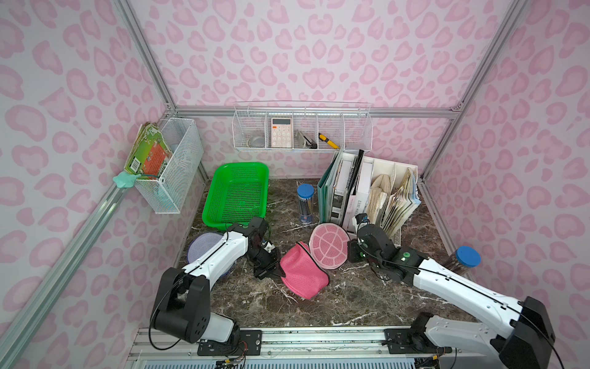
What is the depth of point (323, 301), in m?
0.836
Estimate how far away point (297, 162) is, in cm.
120.7
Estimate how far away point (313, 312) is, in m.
0.811
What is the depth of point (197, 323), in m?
0.437
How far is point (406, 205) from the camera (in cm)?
80.7
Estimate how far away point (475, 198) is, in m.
0.932
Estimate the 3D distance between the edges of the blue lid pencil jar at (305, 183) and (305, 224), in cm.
20.3
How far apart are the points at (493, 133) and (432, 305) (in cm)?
66.1
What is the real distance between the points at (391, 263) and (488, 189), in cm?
60.9
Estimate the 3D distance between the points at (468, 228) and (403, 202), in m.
0.400
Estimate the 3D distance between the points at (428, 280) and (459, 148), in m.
0.765
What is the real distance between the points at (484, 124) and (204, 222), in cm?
116.2
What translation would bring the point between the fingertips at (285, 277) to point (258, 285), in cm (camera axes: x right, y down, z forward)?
-10.7, 5.7, 7.3
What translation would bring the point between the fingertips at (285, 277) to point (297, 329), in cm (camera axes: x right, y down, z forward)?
4.5, 17.4, -1.2
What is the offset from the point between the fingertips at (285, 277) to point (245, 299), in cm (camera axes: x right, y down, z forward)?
-14.8, 9.8, 4.3
